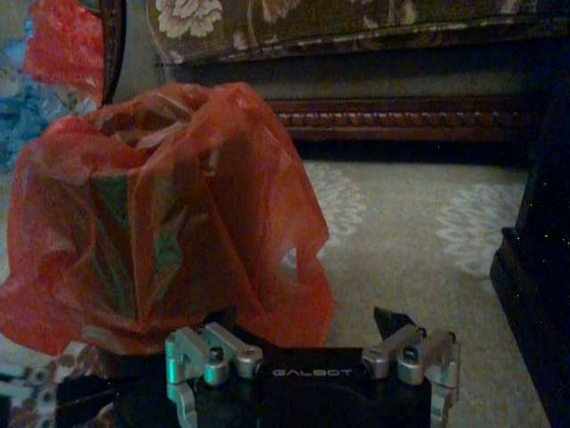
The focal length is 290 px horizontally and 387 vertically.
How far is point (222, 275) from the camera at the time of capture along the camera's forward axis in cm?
26.2

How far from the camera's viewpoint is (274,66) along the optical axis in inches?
31.81

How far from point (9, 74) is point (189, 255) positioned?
1285mm

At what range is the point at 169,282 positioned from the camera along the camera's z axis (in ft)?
0.804

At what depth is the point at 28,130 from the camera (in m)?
1.058

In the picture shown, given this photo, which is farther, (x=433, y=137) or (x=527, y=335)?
(x=433, y=137)

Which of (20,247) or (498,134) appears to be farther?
(498,134)

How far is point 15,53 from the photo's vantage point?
1.119 metres

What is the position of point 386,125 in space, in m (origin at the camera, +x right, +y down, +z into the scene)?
(0.265, -0.190, 0.781)

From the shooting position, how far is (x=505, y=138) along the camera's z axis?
0.725 m

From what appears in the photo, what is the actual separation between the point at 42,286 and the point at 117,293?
8.0cm

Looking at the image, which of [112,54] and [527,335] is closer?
[527,335]

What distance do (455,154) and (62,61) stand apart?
1.340 meters

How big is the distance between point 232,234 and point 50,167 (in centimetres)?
16.0

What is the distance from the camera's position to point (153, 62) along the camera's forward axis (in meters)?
0.877

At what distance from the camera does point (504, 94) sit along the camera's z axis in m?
0.707

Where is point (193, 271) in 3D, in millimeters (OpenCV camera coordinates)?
(-82, 34, 250)

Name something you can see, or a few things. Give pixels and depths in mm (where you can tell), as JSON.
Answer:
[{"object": "film", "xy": [134, 240]}, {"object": "garbage bag", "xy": [178, 205], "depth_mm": 230}]
